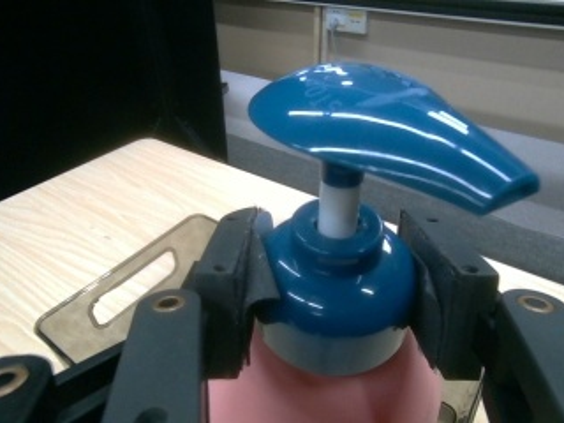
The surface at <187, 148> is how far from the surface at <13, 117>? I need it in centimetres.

63.4

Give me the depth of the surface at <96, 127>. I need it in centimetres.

120.2

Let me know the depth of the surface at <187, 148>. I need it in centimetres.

151.8

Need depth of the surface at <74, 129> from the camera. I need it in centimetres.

113.2

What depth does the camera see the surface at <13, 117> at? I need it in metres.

0.956

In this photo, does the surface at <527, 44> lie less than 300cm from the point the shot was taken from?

yes

